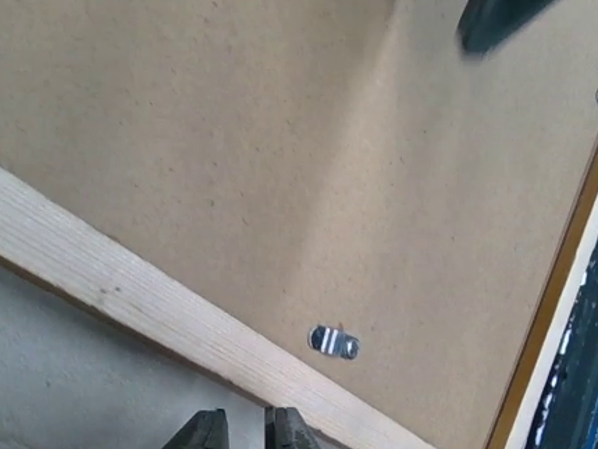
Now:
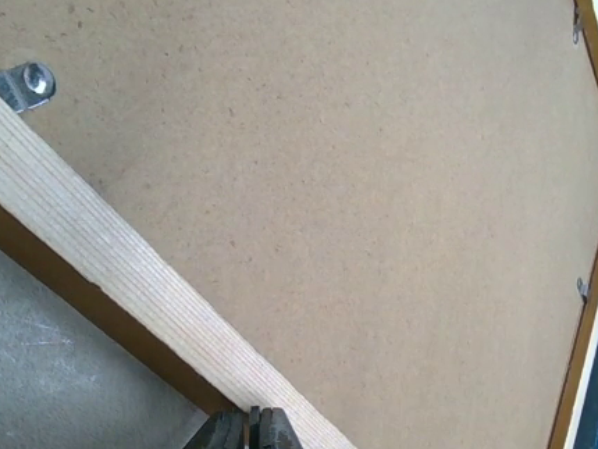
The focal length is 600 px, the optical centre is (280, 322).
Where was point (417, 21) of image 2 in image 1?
out of view
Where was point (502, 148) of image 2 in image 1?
out of view
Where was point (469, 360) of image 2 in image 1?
[423, 163]
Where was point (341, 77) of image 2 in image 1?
out of view
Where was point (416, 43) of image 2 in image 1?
out of view
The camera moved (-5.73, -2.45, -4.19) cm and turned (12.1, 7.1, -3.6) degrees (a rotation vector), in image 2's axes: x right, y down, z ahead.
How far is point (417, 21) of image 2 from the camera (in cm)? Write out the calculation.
In image 1: out of view, so can't triangulate
Estimated depth ≈ 22.4 cm
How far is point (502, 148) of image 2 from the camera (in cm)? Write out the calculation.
In image 1: out of view, so can't triangulate
Estimated depth ≈ 28.0 cm
